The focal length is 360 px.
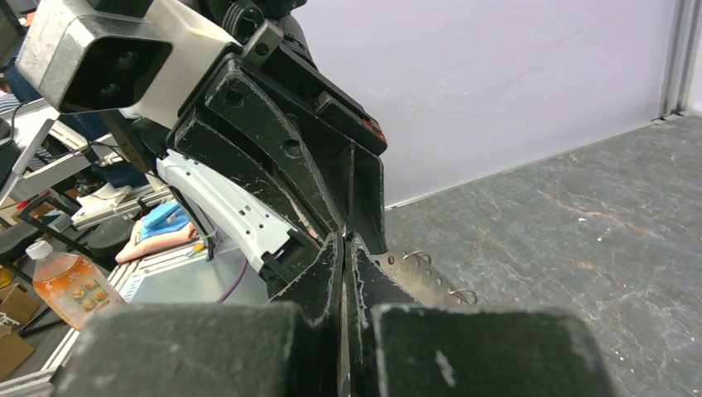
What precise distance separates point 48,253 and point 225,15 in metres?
0.627

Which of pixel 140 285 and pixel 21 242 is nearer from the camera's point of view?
pixel 140 285

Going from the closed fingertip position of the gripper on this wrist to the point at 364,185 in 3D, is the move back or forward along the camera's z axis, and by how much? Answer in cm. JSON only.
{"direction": "forward", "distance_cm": 5.4}

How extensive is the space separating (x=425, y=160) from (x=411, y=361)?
2.509 feet

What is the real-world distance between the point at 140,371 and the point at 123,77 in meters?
0.150

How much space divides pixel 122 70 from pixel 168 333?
146 mm

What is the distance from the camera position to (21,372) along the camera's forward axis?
6.341 ft

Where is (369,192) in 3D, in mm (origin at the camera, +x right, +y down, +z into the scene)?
(11, -4, 202)

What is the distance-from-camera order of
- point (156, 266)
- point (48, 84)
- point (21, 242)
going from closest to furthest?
point (48, 84), point (156, 266), point (21, 242)

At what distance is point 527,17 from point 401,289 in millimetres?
715

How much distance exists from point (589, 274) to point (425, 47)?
17.82 inches

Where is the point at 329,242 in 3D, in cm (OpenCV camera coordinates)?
(-0.7, 1.5, 12.9)

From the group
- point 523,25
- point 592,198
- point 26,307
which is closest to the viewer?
point 592,198

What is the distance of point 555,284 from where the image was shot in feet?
1.526

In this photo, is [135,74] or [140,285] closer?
[135,74]

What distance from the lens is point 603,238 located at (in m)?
0.500

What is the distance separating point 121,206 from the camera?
3.848 ft

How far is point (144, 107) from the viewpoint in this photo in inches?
6.39

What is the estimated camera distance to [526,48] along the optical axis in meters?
0.659

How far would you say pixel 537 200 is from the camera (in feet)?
1.990

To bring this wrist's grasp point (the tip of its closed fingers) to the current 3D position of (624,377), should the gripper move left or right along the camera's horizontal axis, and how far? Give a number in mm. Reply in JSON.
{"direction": "right", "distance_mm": 278}

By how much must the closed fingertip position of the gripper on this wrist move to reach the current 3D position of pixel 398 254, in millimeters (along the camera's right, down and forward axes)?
(27, 11, 32)

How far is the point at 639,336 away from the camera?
0.382 meters

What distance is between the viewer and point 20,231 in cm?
190.4

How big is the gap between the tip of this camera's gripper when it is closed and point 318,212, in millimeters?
24

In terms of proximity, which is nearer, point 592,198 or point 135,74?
point 135,74

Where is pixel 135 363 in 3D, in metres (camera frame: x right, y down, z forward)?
(-0.018, 0.014, 0.030)
